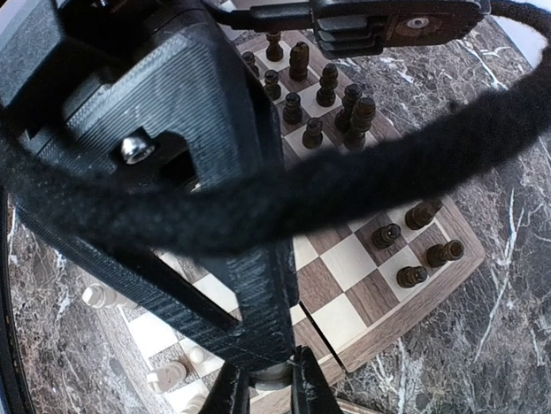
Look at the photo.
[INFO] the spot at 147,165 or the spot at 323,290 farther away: the spot at 323,290
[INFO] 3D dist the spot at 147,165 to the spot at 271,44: 0.227 metres
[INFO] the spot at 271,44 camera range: 0.246 metres
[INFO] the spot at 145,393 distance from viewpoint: 0.183 metres
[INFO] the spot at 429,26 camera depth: 0.075 metres
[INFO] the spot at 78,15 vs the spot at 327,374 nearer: the spot at 78,15
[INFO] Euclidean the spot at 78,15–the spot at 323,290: 0.198 metres
